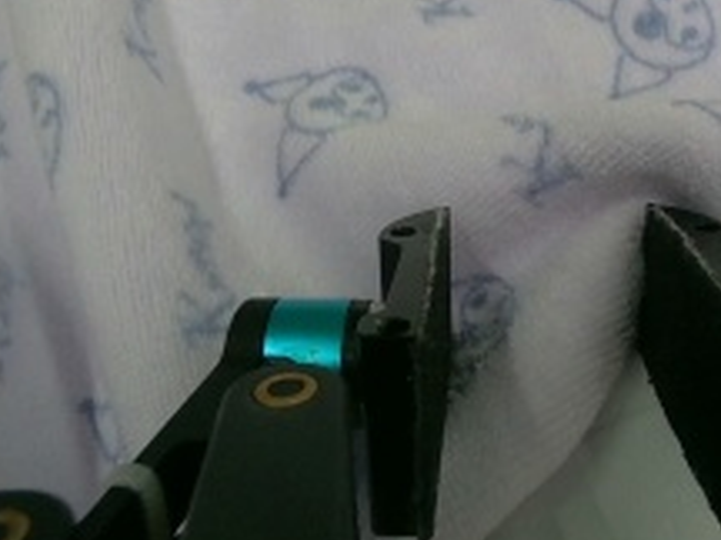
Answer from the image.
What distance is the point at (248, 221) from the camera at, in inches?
About 5.9 in from the camera.
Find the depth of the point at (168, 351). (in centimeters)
About 12.4 cm from the camera.
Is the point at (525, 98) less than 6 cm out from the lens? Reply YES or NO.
NO
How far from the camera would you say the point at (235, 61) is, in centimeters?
Estimated at 17.2 cm.
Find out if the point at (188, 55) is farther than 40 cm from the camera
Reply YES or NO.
NO
